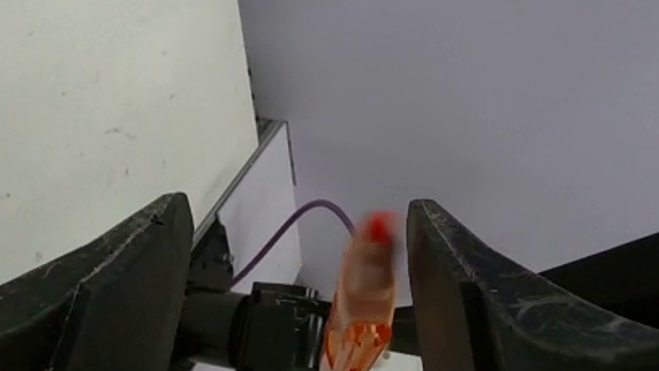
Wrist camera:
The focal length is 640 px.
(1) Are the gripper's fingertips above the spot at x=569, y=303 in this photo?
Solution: yes
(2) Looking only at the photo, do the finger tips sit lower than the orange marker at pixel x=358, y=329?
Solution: no
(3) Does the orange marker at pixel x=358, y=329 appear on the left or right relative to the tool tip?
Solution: right
